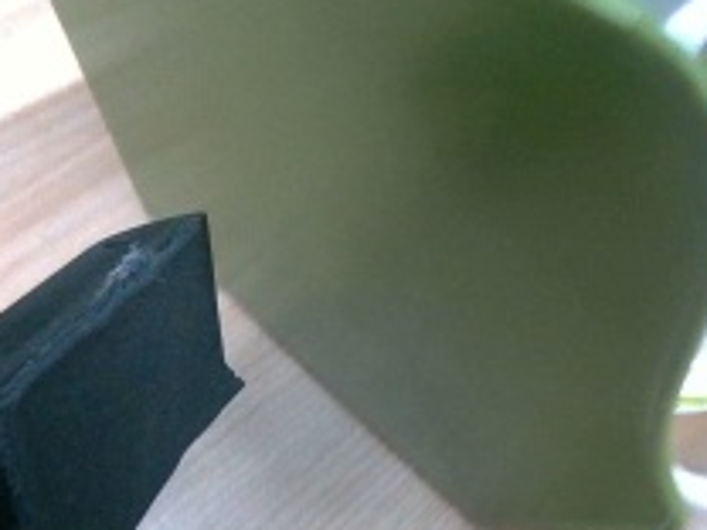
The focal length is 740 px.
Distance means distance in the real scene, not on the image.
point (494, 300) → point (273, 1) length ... 0.043 metres.
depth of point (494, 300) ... 0.088 metres.
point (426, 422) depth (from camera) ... 0.136 metres.
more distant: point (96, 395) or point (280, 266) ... Point (280, 266).
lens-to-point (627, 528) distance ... 0.098 metres.
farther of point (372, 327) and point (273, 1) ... Point (372, 327).
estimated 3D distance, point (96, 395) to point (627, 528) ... 0.070 metres.
